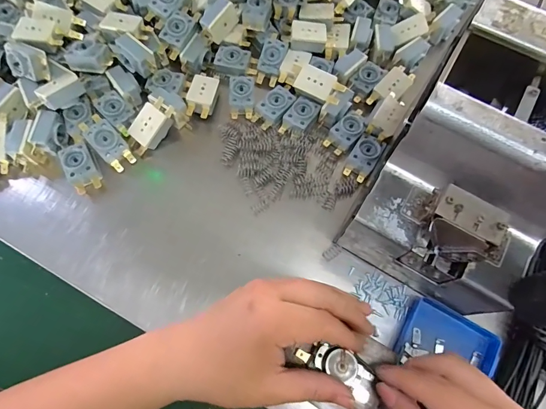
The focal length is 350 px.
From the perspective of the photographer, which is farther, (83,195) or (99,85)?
(99,85)

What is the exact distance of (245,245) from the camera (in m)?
0.322

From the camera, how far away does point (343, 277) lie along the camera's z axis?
1.030ft

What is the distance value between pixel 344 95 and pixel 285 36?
100 mm

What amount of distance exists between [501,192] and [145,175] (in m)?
0.303

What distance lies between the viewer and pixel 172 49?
0.377 m

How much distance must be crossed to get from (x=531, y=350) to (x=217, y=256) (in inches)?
10.57

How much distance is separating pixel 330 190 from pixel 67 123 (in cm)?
26.8

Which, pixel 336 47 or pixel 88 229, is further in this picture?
pixel 336 47

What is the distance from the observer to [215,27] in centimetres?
36.9

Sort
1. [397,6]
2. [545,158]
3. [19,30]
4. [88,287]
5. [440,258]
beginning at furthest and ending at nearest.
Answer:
[397,6] > [19,30] > [88,287] > [440,258] > [545,158]

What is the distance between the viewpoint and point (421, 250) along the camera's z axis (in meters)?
0.244

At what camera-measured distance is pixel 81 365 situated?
0.256m

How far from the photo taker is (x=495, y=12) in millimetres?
235

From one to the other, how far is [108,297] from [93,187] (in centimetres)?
10.6

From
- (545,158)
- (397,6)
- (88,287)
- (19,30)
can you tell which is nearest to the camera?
(545,158)

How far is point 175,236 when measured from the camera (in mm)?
326

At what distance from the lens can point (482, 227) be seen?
0.731 feet

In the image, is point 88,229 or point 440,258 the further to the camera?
point 88,229

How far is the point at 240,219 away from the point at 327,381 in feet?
0.516

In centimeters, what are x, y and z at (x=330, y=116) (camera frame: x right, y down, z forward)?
(5.9, -8.9, 35.2)

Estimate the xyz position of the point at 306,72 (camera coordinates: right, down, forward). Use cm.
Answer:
(3.4, -13.4, 35.1)

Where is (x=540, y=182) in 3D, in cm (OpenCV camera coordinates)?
(16.0, -1.3, 20.7)
